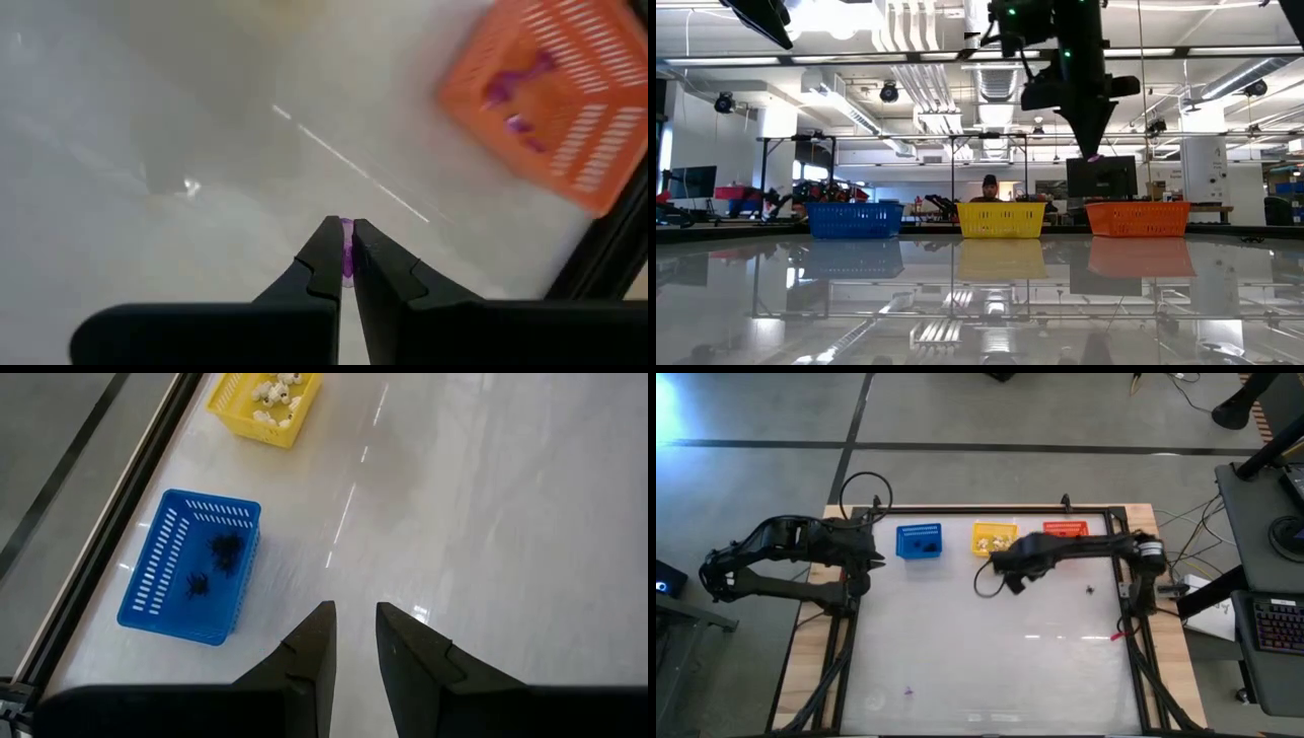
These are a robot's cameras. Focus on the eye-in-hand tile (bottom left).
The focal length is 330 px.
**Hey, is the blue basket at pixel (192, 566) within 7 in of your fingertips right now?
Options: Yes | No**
No

